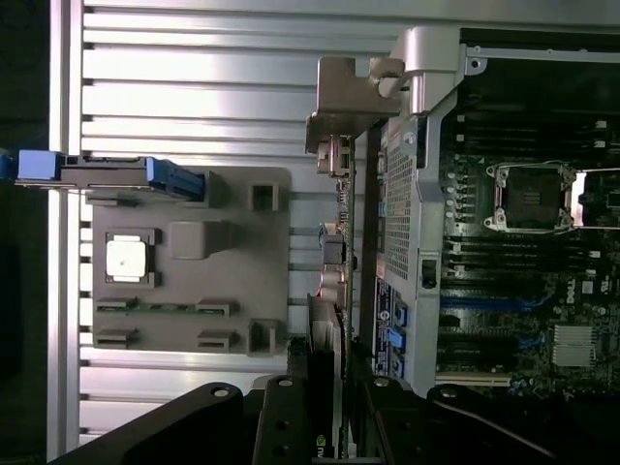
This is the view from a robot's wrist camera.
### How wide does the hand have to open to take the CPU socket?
8.1 cm.

